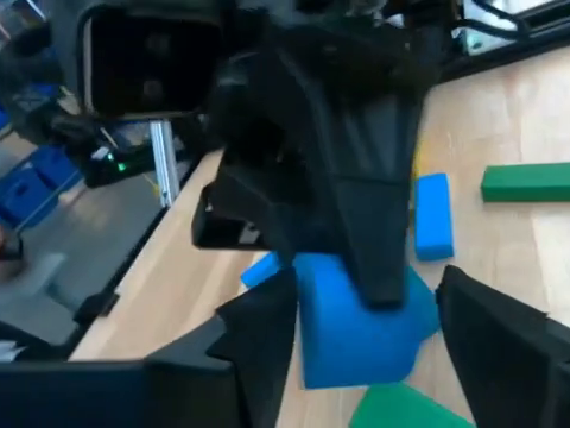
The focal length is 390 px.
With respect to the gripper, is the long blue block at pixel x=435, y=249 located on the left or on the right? right
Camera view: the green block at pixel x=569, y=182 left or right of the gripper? right
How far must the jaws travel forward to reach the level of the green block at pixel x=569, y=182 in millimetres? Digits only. 147
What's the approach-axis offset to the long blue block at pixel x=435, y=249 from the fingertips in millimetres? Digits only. 142
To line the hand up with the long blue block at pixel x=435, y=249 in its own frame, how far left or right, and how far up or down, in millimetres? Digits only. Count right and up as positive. [58, -57]
